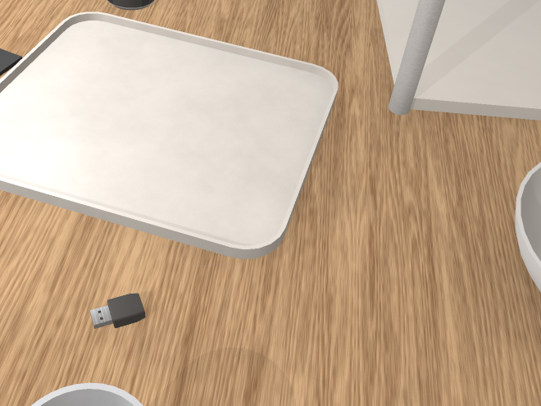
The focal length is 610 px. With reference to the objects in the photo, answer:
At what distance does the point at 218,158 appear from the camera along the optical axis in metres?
0.505

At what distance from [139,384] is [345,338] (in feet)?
0.441

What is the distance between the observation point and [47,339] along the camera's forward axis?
38.0 cm

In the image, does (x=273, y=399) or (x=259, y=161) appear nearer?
(x=273, y=399)

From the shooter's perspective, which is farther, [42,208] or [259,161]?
[259,161]

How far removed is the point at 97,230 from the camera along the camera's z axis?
44.5 cm

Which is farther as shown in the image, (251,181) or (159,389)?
(251,181)

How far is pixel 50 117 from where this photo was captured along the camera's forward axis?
0.521m

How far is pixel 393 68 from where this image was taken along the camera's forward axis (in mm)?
618

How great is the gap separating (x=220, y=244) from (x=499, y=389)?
0.206 m

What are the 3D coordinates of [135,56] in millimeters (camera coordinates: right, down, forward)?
(-131, -142, 595)

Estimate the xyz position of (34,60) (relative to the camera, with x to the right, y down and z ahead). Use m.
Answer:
(-0.221, -0.133, 0.575)

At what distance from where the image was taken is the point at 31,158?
0.485 metres

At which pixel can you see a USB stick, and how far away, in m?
(119,312), 0.387 m

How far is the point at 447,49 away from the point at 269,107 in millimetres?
213

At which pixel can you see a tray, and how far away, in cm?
(151,132), 52.0 cm

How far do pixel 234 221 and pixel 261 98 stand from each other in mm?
156

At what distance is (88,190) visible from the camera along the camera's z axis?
0.467m

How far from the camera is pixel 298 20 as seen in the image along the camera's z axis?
2.220 ft
